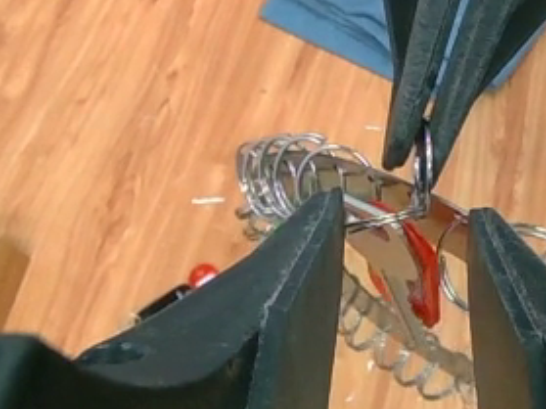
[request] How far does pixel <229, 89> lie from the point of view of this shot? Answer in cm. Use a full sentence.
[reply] Pixel <229, 89> has a depth from the camera of 67.1 cm.
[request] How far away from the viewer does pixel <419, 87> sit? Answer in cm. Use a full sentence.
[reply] Measured from the camera, pixel <419, 87> is 15.6 cm away.
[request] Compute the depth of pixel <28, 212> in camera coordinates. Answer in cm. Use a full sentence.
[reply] Looking through the camera, pixel <28, 212> is about 66.3 cm away.
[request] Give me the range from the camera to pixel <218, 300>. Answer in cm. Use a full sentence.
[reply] Seen from the camera, pixel <218, 300> lies at a depth of 9.5 cm.
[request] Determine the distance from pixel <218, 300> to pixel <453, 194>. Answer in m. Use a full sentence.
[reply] Measured point to point, pixel <218, 300> and pixel <453, 194> are 0.500 m apart.
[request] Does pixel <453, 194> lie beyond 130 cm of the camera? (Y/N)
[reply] N.
